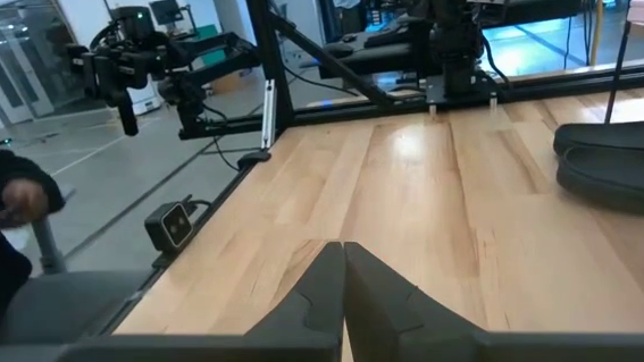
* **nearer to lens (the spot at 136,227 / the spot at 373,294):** spot at 373,294
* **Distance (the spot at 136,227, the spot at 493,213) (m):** 2.24
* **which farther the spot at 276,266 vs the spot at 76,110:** spot at 76,110
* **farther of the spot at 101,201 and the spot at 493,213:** spot at 101,201
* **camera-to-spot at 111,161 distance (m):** 3.54
